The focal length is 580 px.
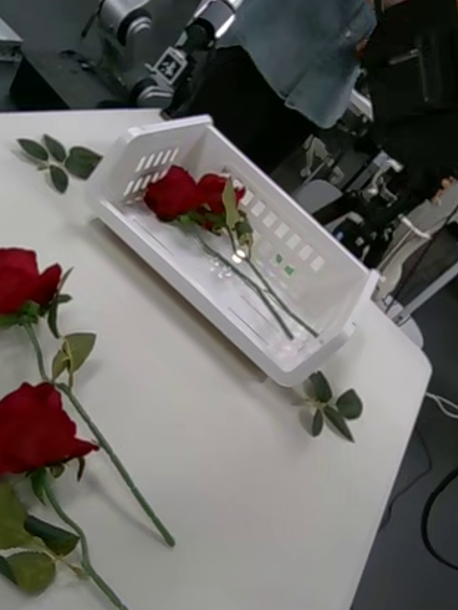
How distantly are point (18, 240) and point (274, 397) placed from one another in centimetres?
35.9

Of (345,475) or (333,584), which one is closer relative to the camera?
(333,584)

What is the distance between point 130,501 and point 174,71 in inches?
73.93

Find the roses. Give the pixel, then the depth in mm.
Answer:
(22, 428), 410 mm

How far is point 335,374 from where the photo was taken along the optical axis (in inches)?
34.04

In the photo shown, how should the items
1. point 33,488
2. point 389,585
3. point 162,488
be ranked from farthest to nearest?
point 389,585, point 162,488, point 33,488

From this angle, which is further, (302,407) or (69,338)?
(302,407)

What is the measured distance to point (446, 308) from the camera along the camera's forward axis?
4.068 meters

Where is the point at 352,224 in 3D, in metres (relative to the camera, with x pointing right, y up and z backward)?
(0.289, 0.187, -1.396)

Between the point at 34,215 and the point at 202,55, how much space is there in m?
1.603

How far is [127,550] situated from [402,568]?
179.9 cm

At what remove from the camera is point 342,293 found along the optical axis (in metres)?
0.908

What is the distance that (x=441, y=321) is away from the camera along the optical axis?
3842 mm

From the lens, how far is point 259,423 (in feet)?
2.218

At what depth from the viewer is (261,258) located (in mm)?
937

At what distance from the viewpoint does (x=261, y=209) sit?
917mm

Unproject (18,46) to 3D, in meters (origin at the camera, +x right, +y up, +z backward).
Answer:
(-0.934, 1.146, -2.590)

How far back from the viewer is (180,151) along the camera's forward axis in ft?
2.869
